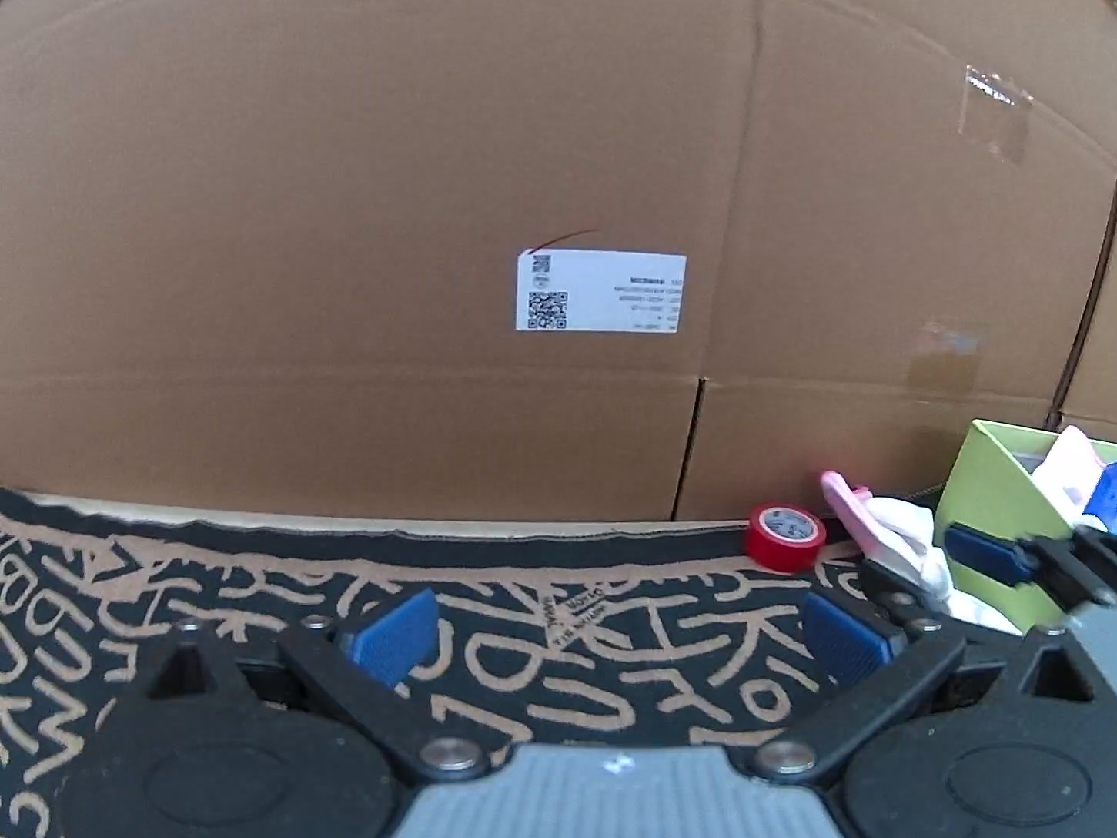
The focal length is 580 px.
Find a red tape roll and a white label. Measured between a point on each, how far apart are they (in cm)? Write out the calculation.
Red tape roll: at (784, 534), depth ≈ 32.5 cm
White label: at (601, 292), depth ≈ 27.3 cm
Gap in the image plane ≈ 16.4 cm
Depth gap = 32.5 − 27.3 = 5.2 cm
Total distance = √(gap in the image plane² + depth gap²) = √(16.4² + 5.2²) = 17.2 cm
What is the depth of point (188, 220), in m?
0.203
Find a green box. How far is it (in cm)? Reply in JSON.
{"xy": [1001, 506], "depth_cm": 27.0}
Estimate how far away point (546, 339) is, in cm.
27.9
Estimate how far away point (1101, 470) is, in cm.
28.1
